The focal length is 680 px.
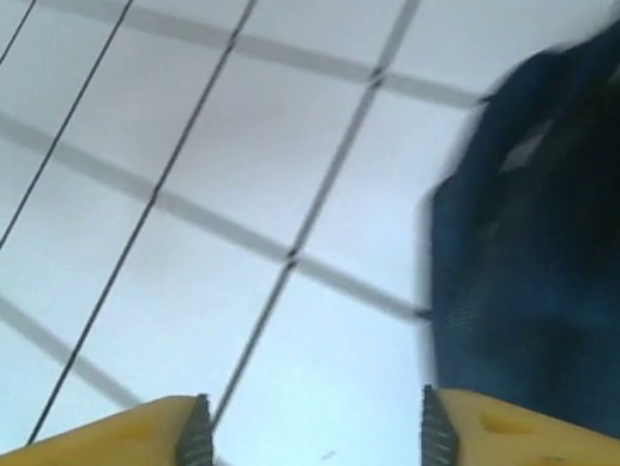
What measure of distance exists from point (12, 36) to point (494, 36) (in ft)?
1.17

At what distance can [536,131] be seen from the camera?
0.24m

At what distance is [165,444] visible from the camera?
78 mm

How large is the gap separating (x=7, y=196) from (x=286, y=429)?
25.2cm

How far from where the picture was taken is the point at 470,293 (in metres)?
0.23

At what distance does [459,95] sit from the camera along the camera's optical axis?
1.021 ft

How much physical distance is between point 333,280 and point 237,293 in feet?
0.17

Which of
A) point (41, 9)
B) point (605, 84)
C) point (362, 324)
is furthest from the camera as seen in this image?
point (41, 9)

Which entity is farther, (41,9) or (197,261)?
(41,9)

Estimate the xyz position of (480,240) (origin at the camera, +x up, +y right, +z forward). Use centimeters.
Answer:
(-0.2, 5.9, 23.6)

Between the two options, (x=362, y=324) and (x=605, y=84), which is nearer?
(x=605, y=84)

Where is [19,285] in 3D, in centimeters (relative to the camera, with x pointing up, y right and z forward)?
(-3.1, -17.4, 40.6)

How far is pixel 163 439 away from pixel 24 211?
384mm

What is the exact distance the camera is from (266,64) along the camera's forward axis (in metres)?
0.37

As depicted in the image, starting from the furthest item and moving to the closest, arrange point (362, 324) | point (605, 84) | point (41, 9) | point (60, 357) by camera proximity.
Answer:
point (41, 9)
point (60, 357)
point (362, 324)
point (605, 84)

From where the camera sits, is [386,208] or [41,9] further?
[41,9]

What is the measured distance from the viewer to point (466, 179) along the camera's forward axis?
0.807 feet

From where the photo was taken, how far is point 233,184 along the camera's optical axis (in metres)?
0.36

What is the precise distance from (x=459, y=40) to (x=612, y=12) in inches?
2.65

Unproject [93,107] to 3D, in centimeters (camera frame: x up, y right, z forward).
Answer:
(8.0, -13.8, 42.3)

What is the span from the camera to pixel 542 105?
0.24 metres

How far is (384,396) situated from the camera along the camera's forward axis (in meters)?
0.29

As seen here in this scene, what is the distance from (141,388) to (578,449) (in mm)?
299
